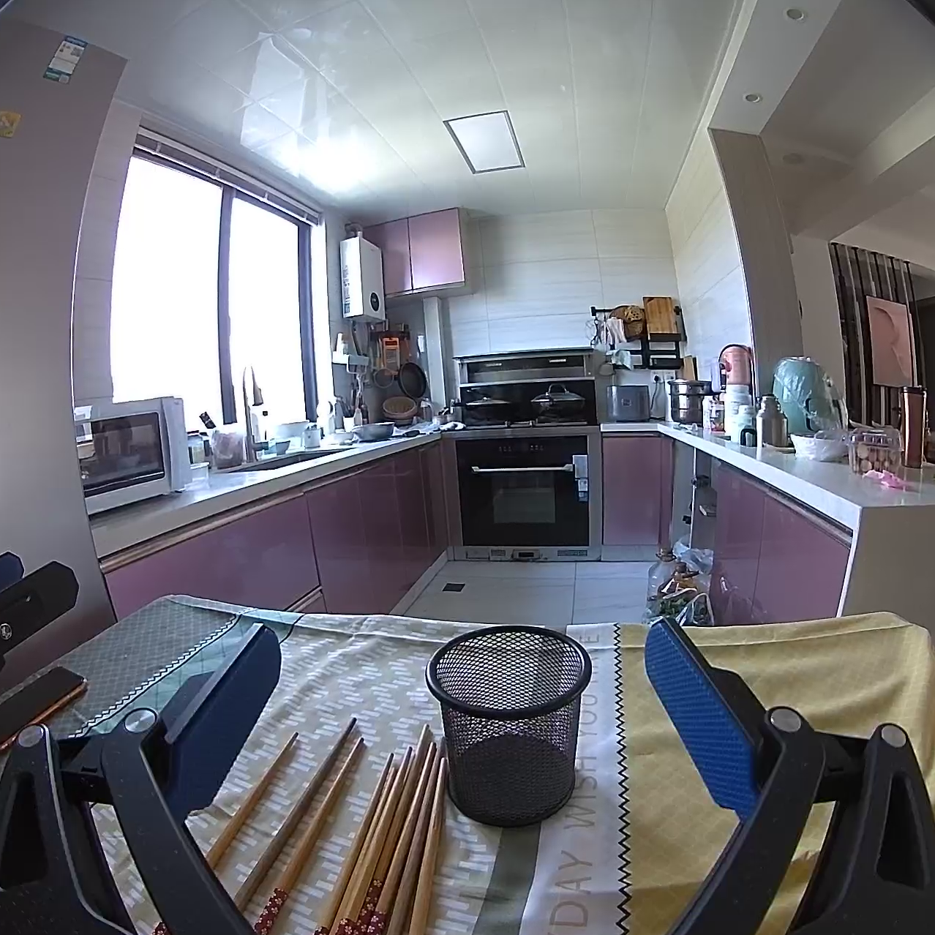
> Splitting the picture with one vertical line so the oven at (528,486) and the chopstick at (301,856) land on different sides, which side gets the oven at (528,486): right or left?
Right.
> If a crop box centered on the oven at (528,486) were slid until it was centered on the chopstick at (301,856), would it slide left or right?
Left.
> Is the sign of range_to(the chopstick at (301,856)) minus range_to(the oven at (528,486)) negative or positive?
Negative.
